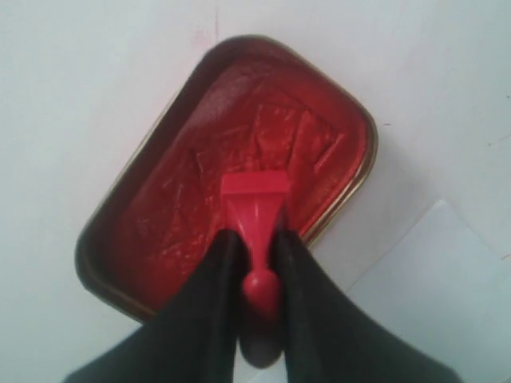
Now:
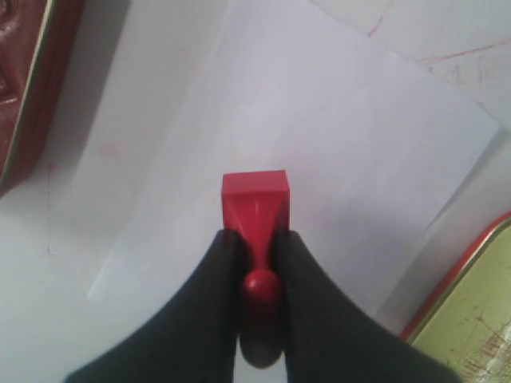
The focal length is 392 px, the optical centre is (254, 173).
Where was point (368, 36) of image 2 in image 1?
[506, 263]
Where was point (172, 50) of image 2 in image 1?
[365, 244]
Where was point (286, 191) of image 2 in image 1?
moved
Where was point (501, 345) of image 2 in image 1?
out of view
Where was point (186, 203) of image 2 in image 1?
hidden
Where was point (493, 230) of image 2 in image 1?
out of view
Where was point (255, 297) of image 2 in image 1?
moved
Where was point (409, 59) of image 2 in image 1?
out of view
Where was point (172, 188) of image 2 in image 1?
hidden
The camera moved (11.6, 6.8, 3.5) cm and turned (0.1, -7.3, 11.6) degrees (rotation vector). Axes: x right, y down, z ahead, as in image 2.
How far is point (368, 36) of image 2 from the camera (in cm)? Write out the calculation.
Match in image 1: (506, 263)
Lens distortion: small
Without the rotation = (506, 263) rotated by (-0.1, 7.3, -11.6) degrees = (598, 210)
Parallax in x = 598 - 368 = 230 px
Pixels from centre = 598 - 254 = 344 px
Depth = (focal length × move right - pixels from centre × move ahead) / parallax = (392 × 11.6 - 344 × 3.5) / 230 = (4547.2 - 1204) / 230 = 3343.2 / 230 = 14.5 cm
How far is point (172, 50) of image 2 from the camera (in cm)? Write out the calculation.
Match in image 1: (365, 244)
Lens distortion: small
Without the rotation = (365, 244) rotated by (-0.1, 7.3, -11.6) degrees = (434, 218)
Parallax in x = 434 - 172 = 262 px
Pixels from centre = 434 - 254 = 180 px
Depth = (focal length × move right - pixels from centre × move ahead) / parallax = (392 × 11.6 - 180 × 3.5) / 262 = (4547.2 - 630) / 262 = 3917.2 / 262 = 15.0 cm
